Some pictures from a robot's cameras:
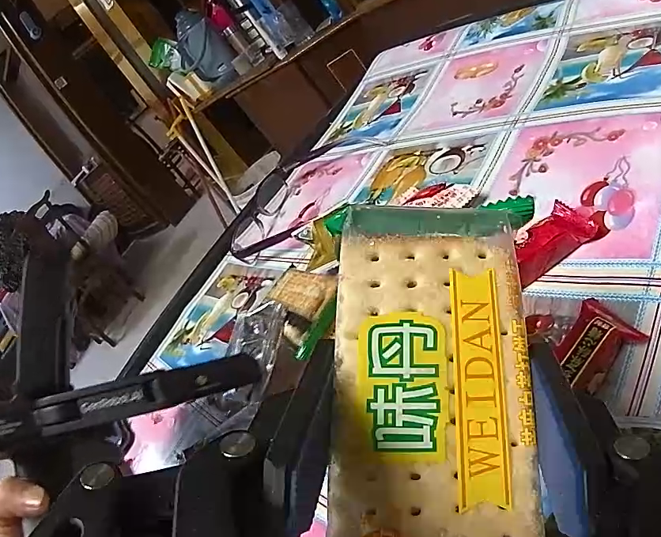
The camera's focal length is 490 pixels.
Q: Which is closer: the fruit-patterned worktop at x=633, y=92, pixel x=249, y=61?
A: the fruit-patterned worktop at x=633, y=92
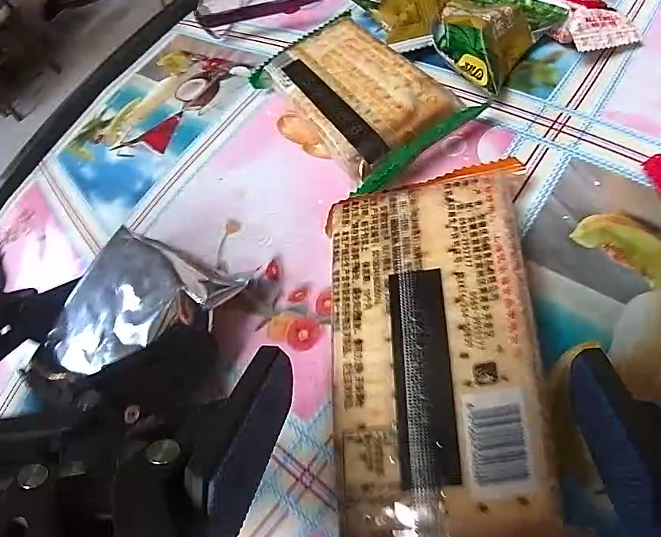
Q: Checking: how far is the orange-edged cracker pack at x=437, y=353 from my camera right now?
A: ~11.9 centimeters
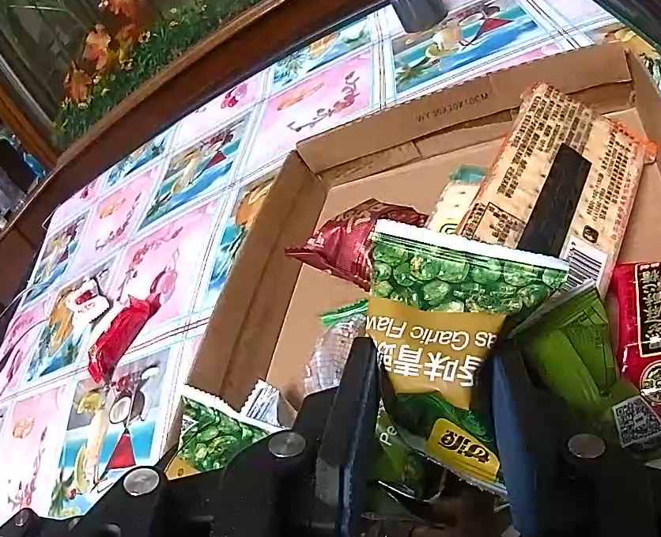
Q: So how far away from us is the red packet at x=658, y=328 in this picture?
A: ~12.0 centimeters
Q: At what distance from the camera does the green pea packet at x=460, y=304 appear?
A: ~11.6 centimeters
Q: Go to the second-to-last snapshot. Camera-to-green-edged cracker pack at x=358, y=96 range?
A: ~17.7 centimeters
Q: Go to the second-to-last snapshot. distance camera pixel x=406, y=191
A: ~14.7 centimeters
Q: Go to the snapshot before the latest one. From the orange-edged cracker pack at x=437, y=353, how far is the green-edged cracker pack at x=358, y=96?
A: ~10.5 centimeters
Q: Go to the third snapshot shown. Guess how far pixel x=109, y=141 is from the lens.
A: ~134.8 centimeters
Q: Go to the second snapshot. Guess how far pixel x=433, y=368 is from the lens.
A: ~11.8 centimeters
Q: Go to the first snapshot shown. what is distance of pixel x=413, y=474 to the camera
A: ~9.7 centimeters
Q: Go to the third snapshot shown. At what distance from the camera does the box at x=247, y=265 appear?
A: ~24.7 centimeters
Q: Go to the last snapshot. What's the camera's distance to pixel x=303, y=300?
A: ~25.3 centimeters
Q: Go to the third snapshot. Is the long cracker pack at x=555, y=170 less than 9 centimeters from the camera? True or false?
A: false
